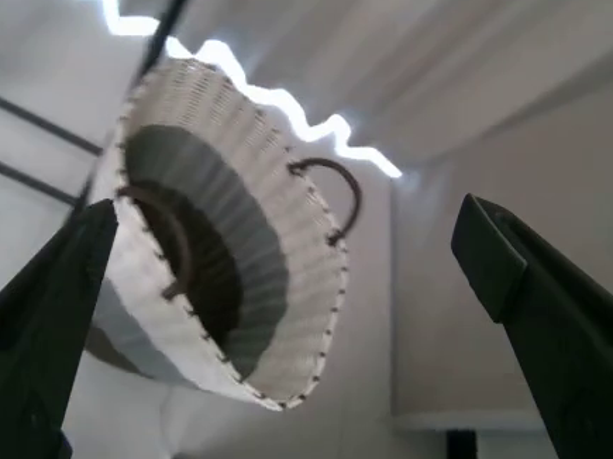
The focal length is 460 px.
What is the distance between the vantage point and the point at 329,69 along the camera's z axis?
52.02 inches

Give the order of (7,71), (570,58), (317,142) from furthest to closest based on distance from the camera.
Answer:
(317,142)
(570,58)
(7,71)

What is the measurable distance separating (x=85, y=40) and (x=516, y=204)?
1171 mm

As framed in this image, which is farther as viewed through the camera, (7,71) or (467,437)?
(467,437)

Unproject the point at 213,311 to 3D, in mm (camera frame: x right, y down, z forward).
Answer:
(-187, 164, 906)

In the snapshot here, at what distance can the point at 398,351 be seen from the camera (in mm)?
1324

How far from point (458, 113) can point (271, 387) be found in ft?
3.37

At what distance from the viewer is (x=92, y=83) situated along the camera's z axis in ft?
3.47

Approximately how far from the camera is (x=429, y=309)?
1.31 m

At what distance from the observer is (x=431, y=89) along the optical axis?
132.7cm

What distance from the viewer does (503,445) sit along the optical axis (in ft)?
3.95

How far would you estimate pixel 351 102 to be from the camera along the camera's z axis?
4.614 ft

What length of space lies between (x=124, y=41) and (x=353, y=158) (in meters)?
0.78

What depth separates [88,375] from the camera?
852 mm

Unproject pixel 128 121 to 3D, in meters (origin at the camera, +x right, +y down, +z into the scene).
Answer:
(-0.241, -0.147, 0.597)

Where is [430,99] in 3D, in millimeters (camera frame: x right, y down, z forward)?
(349, -375, 1356)

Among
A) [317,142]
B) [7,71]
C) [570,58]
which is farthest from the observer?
[317,142]

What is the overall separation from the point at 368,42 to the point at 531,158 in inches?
20.60

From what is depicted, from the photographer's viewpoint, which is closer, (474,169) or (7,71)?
(7,71)

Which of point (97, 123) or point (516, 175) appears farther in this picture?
point (516, 175)

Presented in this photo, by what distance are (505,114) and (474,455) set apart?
0.92 meters

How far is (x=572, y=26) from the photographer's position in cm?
111.4

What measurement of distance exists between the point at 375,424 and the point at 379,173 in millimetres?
769
